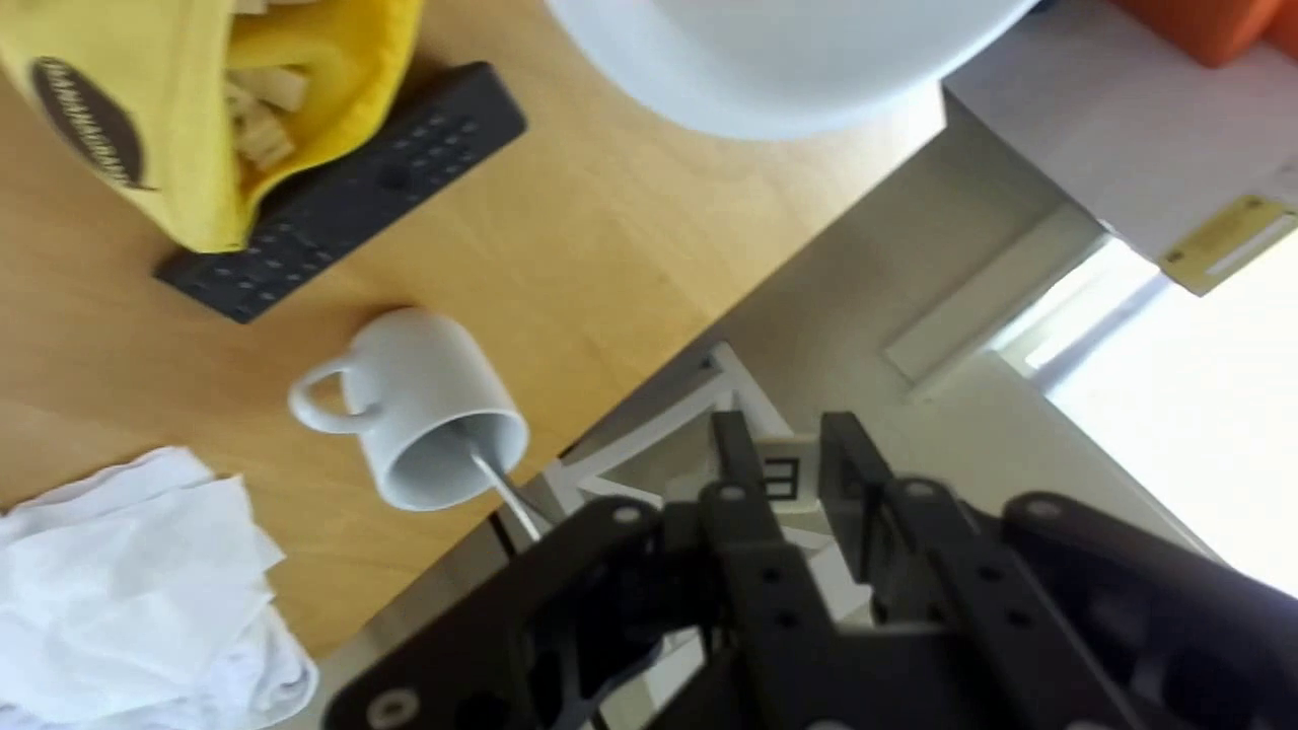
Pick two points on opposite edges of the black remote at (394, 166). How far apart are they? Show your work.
Real size ≈ 17.5 cm
Opposite edges: (197, 299), (507, 91)
Apparent size = √((507 − 197)² + (299 − 91)²) = 373 px
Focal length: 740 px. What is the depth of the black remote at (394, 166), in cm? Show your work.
Distance = focal length × real size ÷ apparent size = 740 × 17.5 ÷ 373 = 34.7 cm
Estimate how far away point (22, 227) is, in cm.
30.0
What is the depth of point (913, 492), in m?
0.126
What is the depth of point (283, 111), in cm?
30.9
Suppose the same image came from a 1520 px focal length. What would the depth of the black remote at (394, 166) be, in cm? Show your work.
Distance = focal length × real size ÷ apparent size = 1520 × 17.5 ÷ 373 = 71.3 cm
